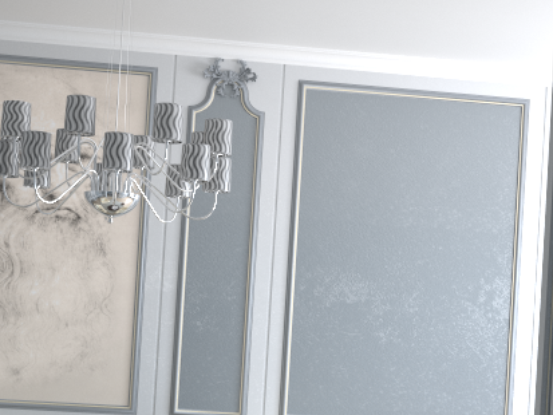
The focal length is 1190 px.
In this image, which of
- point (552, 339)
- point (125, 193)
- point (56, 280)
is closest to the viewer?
point (552, 339)

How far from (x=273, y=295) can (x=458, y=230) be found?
3.55 feet

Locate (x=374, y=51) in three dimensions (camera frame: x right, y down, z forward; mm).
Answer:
(514, -823, 6467)

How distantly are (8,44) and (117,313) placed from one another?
1520mm

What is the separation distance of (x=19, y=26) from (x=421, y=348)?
2742 millimetres

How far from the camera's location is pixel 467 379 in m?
6.52

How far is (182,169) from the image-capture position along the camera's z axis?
4616 mm

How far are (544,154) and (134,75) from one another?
2.29 metres

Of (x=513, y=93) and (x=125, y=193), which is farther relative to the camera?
(x=513, y=93)

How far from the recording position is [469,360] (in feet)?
21.4

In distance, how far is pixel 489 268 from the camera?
260 inches

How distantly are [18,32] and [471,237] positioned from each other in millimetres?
2675

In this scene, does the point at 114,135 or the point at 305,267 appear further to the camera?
the point at 305,267

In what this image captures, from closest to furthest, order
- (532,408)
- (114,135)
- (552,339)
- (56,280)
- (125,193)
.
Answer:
1. (552,339)
2. (114,135)
3. (125,193)
4. (56,280)
5. (532,408)

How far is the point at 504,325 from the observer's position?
659 cm

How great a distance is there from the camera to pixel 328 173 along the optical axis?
255 inches

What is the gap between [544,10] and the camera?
555cm

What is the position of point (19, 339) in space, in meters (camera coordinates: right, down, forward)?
(-1.34, 0.69, 6.09)

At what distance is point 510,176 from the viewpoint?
21.9 feet

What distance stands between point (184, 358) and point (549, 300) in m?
3.45

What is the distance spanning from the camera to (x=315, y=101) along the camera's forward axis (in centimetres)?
650

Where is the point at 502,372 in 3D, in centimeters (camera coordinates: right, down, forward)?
(123, 91, 656)

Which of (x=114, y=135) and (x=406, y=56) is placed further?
(x=406, y=56)
